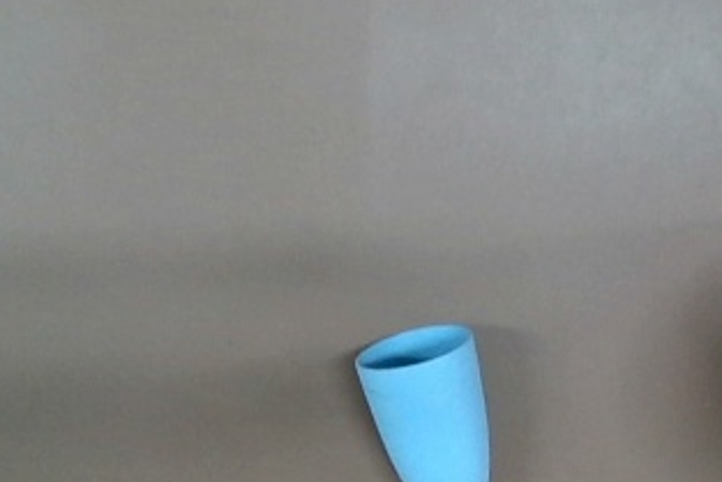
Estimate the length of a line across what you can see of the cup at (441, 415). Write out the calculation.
Real span ≈ 7.1 cm
Opposite edges: (381, 435), (484, 401)
Span in the image = √((484 − 381)² + (435 − 401)²) = 108 px
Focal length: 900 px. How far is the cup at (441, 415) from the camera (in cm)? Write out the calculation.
Depth = focal length × real span / span in the image = 900 × 7.1 / 108 = 59.2 cm
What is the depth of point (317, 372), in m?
0.620
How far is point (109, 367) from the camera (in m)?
0.619
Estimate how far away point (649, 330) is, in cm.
61.6
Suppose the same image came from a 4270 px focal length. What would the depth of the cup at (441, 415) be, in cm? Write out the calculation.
Depth = focal length × real span / span in the image = 4270 × 7.1 / 108 = 280.7 cm
